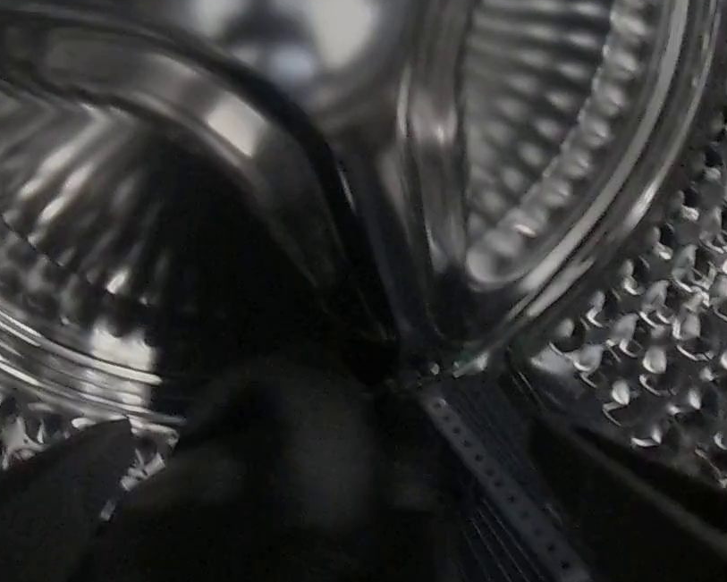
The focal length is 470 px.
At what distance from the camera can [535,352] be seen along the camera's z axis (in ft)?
0.972

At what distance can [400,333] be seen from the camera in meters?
0.265

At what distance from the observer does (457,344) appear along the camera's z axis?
29.4cm

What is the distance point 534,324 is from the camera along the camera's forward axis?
297mm
